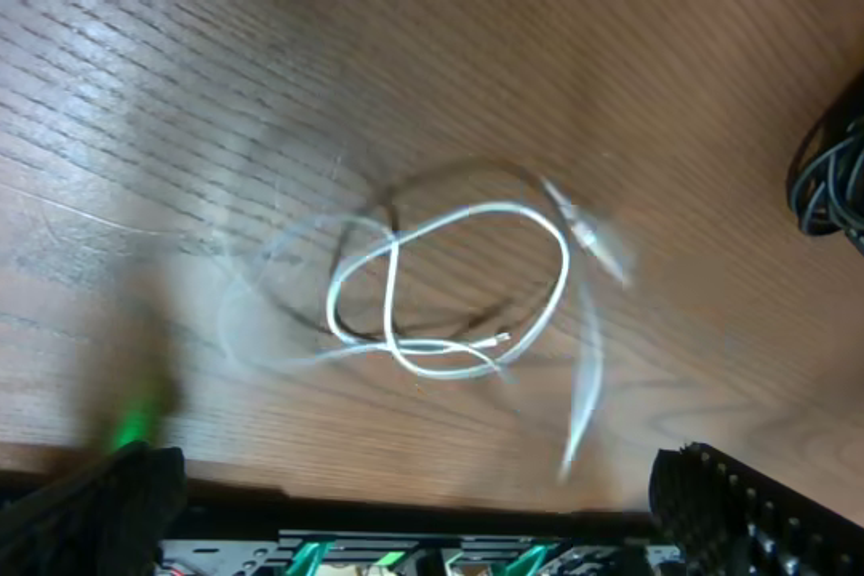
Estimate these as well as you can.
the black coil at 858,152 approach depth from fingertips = 15 cm.
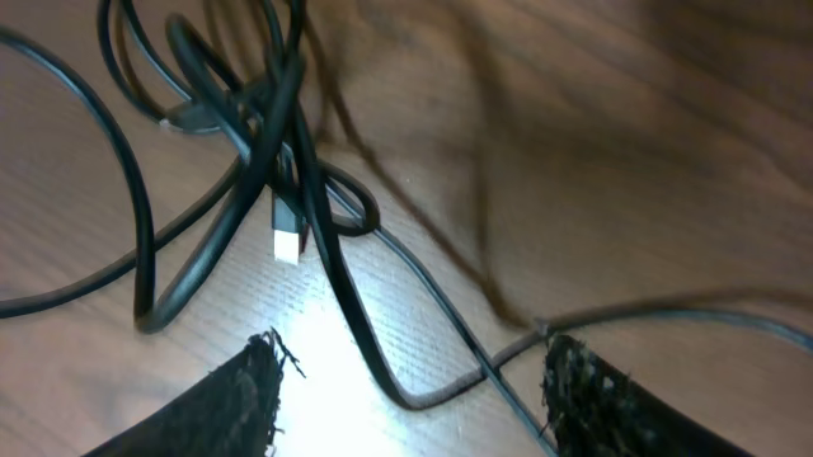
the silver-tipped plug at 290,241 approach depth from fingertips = 10 cm.
